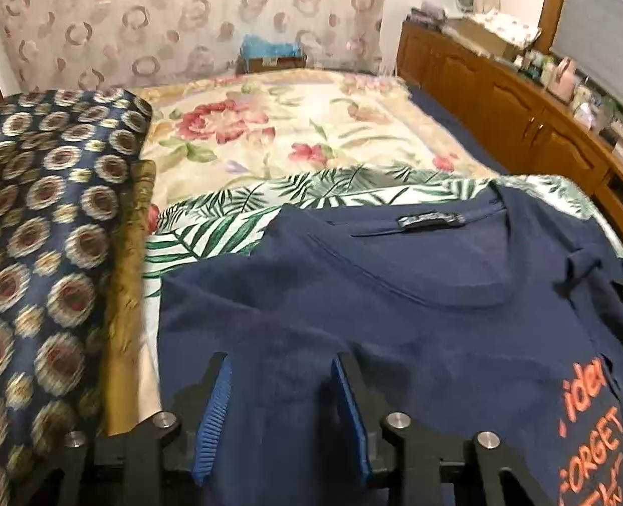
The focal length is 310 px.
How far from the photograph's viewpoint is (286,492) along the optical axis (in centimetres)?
8.8

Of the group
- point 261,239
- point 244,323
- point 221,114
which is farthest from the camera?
point 221,114

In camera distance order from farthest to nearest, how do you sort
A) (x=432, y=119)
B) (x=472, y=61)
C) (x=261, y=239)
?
(x=472, y=61), (x=432, y=119), (x=261, y=239)

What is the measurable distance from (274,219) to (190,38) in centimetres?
173.4

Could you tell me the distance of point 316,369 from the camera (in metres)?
0.120

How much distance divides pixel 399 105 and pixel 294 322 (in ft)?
3.541

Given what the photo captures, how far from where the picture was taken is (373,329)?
0.139m

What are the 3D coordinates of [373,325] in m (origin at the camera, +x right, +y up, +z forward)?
(0.029, -0.033, 0.141)

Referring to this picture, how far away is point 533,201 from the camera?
224 mm

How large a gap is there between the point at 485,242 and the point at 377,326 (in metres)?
0.115

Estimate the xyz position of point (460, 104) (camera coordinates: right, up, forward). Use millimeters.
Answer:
(827, 828, 1414)

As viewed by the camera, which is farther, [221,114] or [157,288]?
[221,114]

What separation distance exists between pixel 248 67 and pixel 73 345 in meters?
1.660

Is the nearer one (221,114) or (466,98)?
(221,114)

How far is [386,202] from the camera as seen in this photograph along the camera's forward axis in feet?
0.684

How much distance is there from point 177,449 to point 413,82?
2.146m

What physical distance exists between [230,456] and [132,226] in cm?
10.3

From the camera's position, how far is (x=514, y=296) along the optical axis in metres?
0.167

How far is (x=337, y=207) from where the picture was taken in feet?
0.646

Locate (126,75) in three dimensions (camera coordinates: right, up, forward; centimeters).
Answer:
(-98.9, 103.7, 129.1)

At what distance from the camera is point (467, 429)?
0.111 meters

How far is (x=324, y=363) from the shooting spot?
122 millimetres
